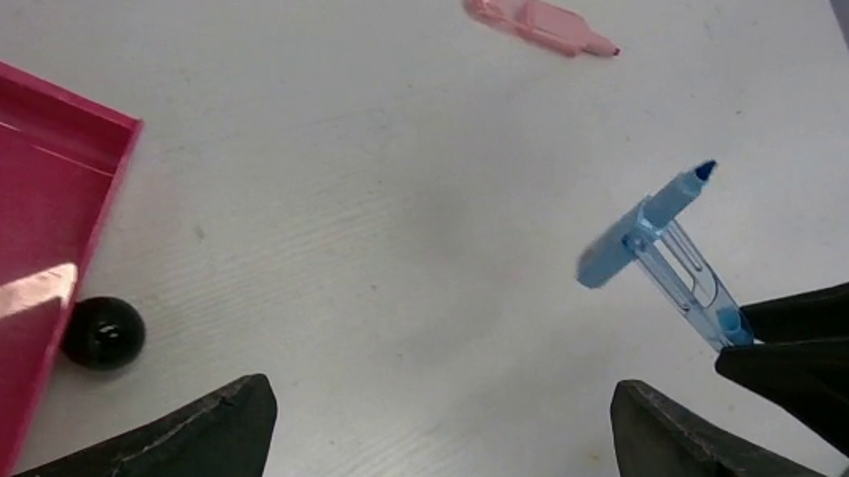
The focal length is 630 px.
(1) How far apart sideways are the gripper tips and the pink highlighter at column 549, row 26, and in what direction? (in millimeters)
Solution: 59 millimetres right.
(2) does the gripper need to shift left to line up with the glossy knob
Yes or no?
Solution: Yes.
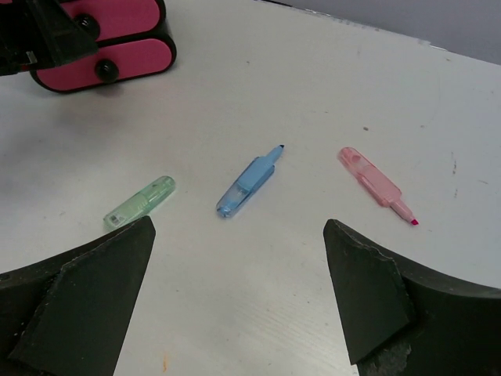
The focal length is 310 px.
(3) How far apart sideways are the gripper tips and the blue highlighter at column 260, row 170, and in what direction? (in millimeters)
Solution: 16 millimetres right.
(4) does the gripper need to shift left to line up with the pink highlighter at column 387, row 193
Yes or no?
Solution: No.
